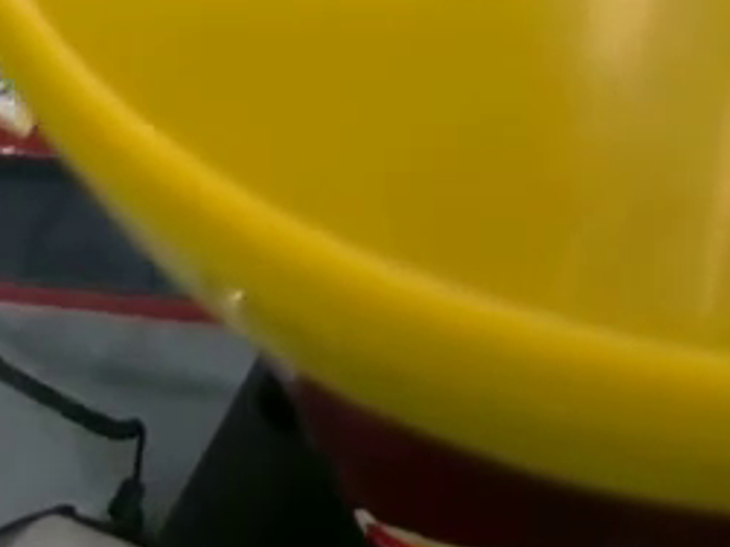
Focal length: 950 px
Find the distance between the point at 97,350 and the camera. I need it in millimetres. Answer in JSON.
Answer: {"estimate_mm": 1263}
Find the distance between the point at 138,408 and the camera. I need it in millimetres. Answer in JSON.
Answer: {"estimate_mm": 1247}
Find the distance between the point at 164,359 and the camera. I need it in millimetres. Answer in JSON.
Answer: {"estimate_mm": 1252}
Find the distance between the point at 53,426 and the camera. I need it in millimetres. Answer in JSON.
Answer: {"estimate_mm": 1242}
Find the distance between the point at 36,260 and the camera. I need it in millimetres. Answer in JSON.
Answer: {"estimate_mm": 1190}
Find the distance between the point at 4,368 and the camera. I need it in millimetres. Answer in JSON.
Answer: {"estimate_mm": 1269}
